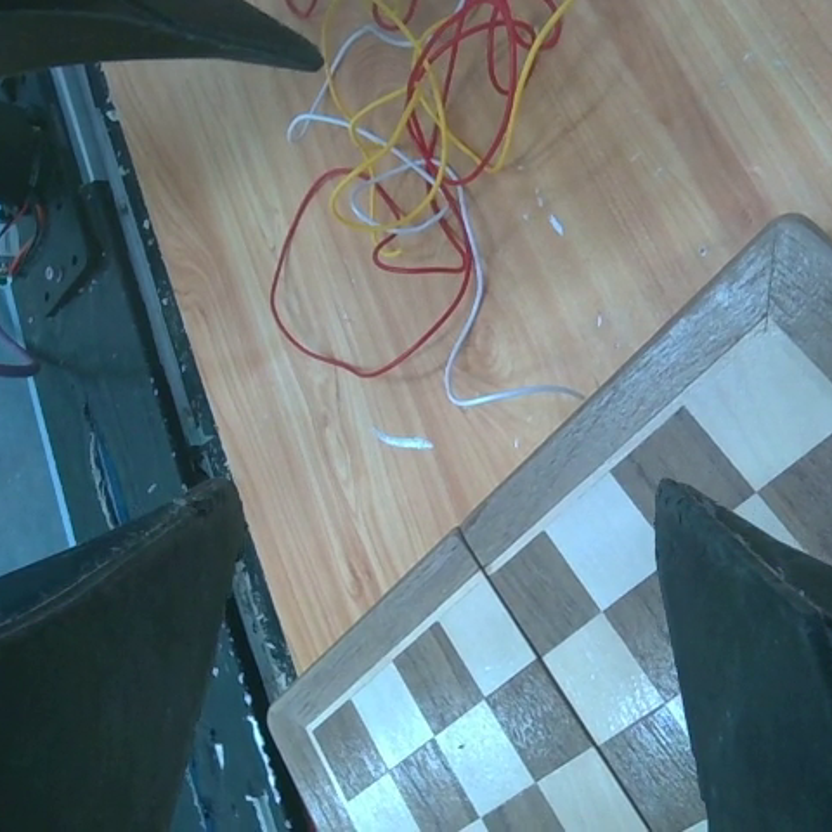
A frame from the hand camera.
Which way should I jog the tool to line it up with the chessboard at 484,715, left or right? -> right
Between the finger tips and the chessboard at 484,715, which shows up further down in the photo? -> the chessboard at 484,715
